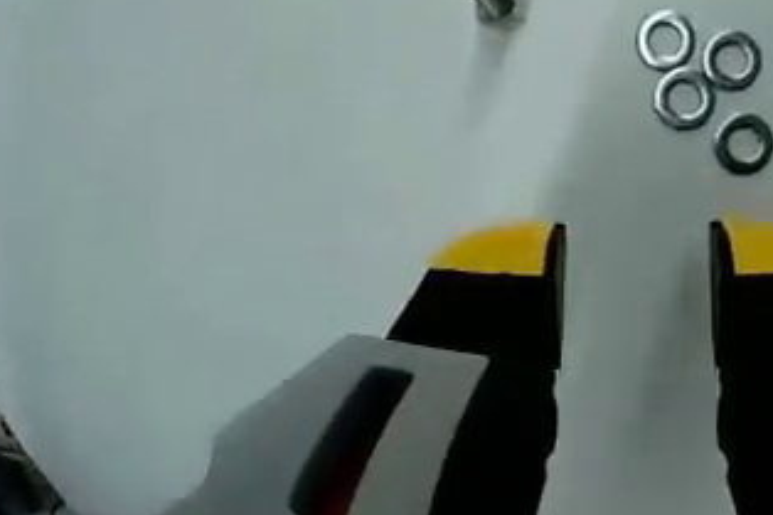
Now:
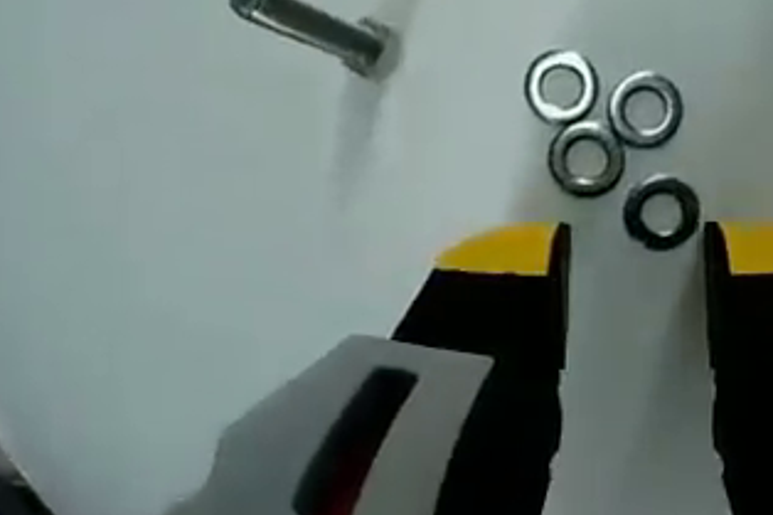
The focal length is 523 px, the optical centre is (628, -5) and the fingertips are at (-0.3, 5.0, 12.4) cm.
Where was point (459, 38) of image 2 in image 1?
out of view
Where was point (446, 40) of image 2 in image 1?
[562, 6]
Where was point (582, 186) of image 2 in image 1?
[681, 120]
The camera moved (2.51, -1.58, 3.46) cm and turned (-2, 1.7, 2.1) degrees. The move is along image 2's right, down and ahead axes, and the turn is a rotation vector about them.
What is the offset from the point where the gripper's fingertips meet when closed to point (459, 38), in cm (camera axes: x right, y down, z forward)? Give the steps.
Match in image 1: out of view, so can't triangulate
Depth by eye ≈ 13.9 cm
Right of the camera ≈ -4.7 cm
Down from the camera ≈ 1.2 cm
From the fingertips = (right, down, depth) − fingertips = (-4.7, 1.2, 13.9) − (-0.3, 5.0, 12.4) = (-4.4, -3.8, 1.5) cm
Between the fingers? no
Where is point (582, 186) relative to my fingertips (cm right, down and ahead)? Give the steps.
Match in image 1: (681, 120)
Lens distortion: small
With the camera's turn undone = (681, 120) rotated by (2, -1.7, -2.1) degrees = (669, 99)
Parallax in x = 669 − 582 = 87 px
Pixels from centre = 669 − 628 = 41 px
Depth = (focal length × move right − pixels from centre × move ahead) ÷ parallax = (523 × 2.51 − 41 × 3.46) ÷ 87 = (1312.73 − 141.86) ÷ 87 = 1170.87 ÷ 87 = 13.5 cm
Right of the camera ≈ -1.2 cm
Down from the camera ≈ 5.1 cm
From the fingertips = (right, down, depth) − fingertips = (-1.2, 5.1, 13.5) − (-0.3, 5.0, 12.4) = (-0.9, 0.1, 1.1) cm
Between the fingers? maybe
